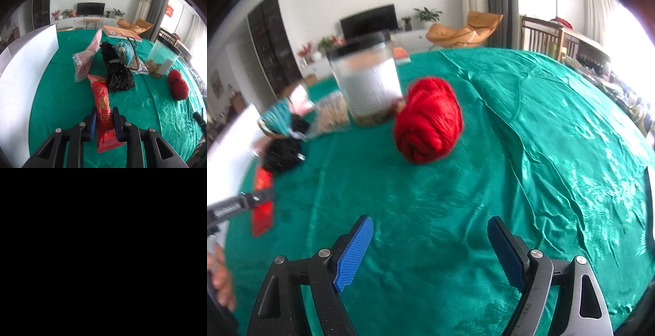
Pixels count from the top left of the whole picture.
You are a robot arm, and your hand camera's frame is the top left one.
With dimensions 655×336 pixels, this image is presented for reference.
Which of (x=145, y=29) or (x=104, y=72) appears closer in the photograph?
(x=104, y=72)

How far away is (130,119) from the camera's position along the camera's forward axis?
0.432ft

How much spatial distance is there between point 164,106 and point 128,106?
0.104 m

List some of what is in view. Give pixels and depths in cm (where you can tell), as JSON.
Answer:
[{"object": "long red packet", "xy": [103, 103], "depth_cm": 11.0}, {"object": "blue yarn ball", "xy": [124, 51], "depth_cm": 11.4}, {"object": "clear jar", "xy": [161, 58]}, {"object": "white box wall", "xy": [26, 72]}, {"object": "green tablecloth", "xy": [58, 97], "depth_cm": 13.4}, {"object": "orange book", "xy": [121, 33], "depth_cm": 32.8}]

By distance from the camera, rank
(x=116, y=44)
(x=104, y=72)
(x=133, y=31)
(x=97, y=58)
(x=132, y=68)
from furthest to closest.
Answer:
(x=133, y=31) > (x=97, y=58) > (x=104, y=72) > (x=132, y=68) > (x=116, y=44)

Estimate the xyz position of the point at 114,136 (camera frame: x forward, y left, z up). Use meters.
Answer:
(0.091, -0.013, -0.061)

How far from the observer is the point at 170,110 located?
150 millimetres

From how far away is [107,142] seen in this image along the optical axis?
0.086 meters

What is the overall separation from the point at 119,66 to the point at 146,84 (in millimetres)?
94

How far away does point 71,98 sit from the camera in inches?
5.43

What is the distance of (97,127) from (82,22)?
272.5 cm

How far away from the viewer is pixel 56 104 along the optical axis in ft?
0.413

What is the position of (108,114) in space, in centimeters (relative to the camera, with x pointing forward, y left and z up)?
(10.4, -0.5, -3.5)

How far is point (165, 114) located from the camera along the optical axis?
0.143m

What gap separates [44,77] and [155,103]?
0.889 feet

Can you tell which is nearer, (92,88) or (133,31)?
(92,88)

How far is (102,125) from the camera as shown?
0.097m

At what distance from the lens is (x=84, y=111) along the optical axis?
5.06 inches
